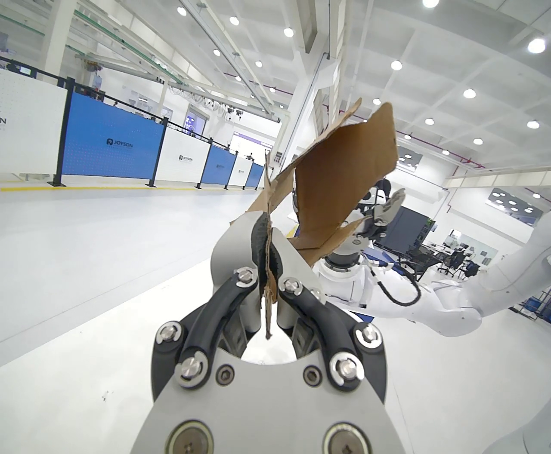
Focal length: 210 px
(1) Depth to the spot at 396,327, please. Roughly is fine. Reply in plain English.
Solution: Approximately 8 feet.
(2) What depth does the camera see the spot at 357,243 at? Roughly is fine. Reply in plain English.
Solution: 1 foot.
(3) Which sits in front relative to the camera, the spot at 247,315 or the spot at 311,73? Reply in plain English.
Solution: The spot at 247,315 is closer to the camera.
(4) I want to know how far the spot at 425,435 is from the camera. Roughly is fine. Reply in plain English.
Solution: Approximately 4 feet.
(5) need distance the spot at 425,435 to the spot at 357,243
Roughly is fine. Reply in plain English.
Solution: Best guess: 6 feet.
